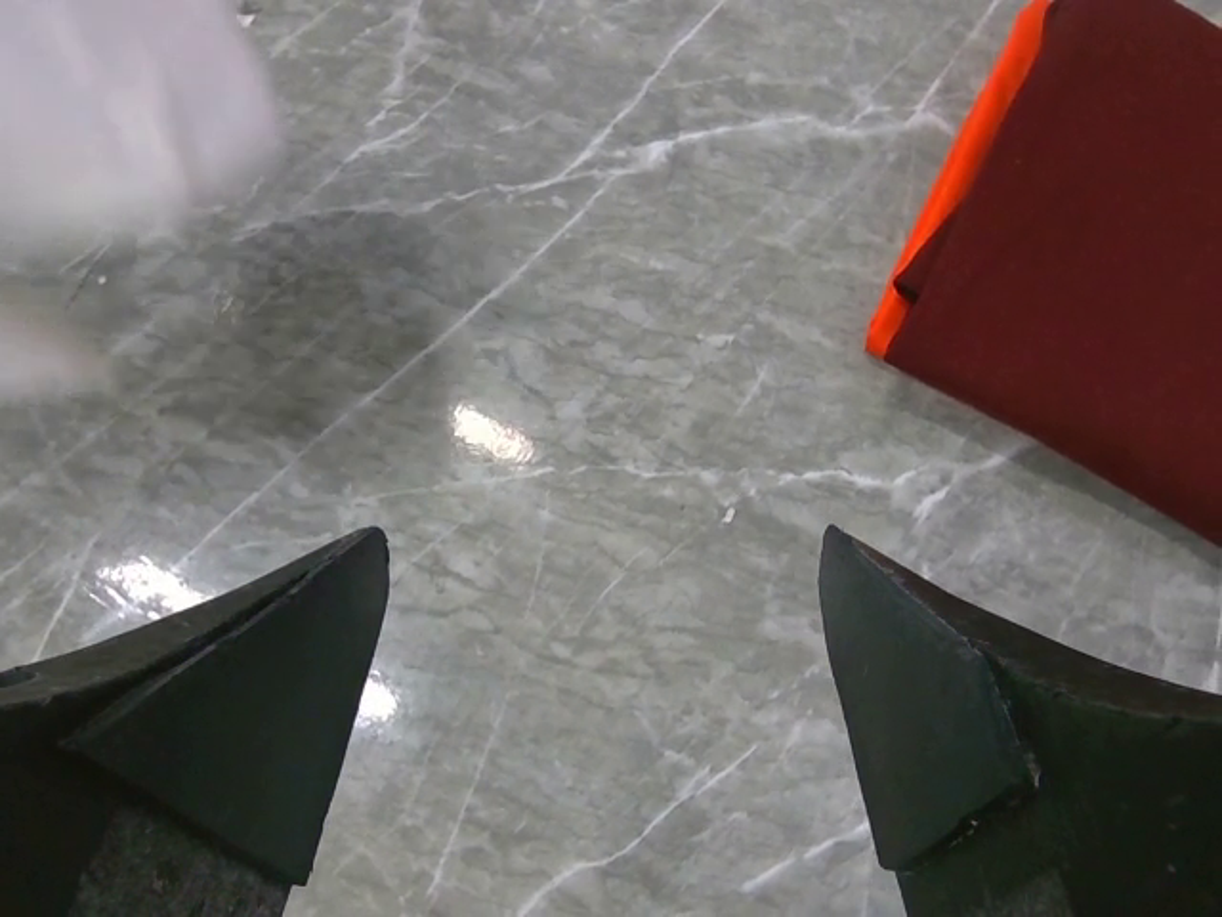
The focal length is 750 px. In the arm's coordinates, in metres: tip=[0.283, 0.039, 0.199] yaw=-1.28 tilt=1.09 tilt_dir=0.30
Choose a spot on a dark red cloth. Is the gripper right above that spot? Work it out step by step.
Dark red cloth: pixel (1066, 300)
Where the gripper would land: (628, 586)
Offset right in the image ≈ 0.183 m
Offset up in the image ≈ 0.114 m
Image right, in the arm's axes = (cos(yaw), sin(yaw)) = (cos(-1.28), sin(-1.28)) = (0.287, -0.958)
Image up, in the arm's axes = (-sin(yaw), cos(yaw)) = (0.958, 0.287)
Move = offset right · image right + offset up · image up = 0.183 · (0.287, -0.958) + 0.114 · (0.958, 0.287) = (0.162, -0.143) m
New position = tip + move = (0.283, 0.039) + (0.162, -0.143) = (0.445, -0.104) m
Distance to move = √(0.162² + (-0.143)²) = 0.216 m
Lined up (within 0.02 m)? 0.216 ≥ 0.02, so no
